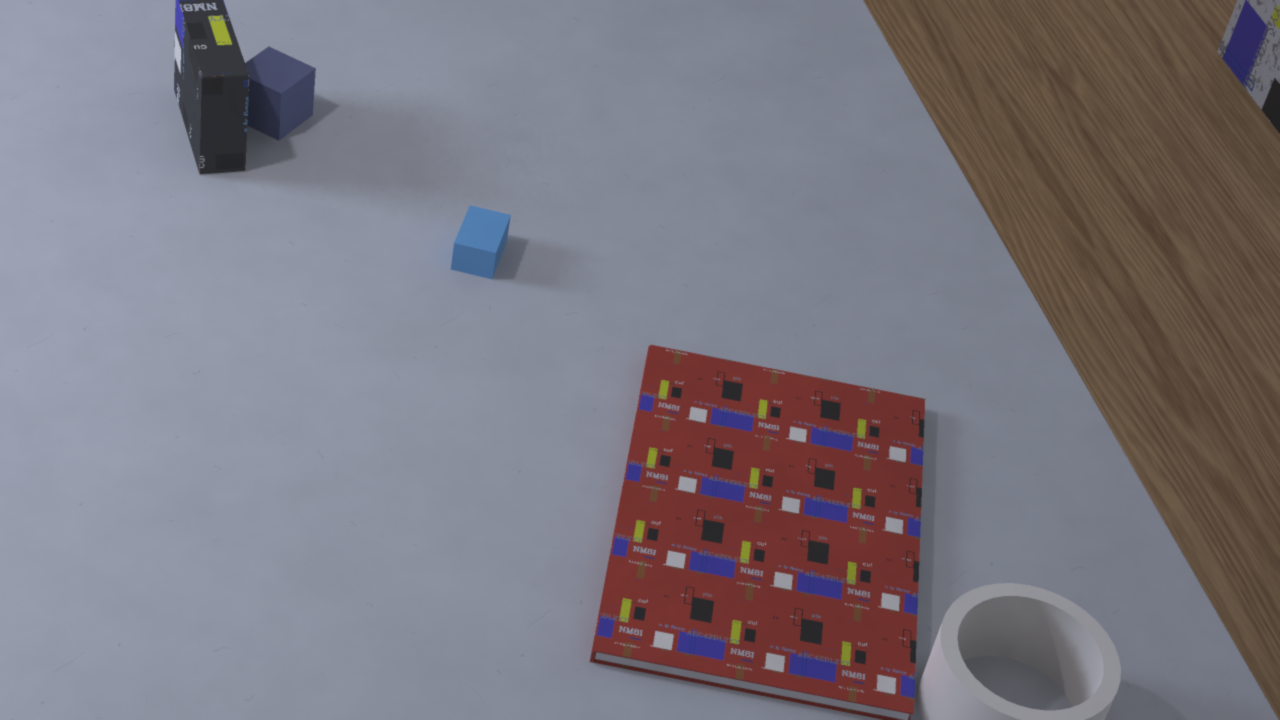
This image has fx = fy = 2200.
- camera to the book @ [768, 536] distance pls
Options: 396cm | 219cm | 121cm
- 121cm
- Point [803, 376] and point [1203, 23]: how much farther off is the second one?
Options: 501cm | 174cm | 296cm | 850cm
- 174cm
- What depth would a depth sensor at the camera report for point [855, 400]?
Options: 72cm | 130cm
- 130cm
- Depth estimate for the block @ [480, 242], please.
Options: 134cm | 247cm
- 134cm
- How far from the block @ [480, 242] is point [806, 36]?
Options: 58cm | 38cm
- 38cm
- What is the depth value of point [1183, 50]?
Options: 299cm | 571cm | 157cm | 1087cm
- 299cm
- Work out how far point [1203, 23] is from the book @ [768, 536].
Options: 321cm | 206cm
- 206cm
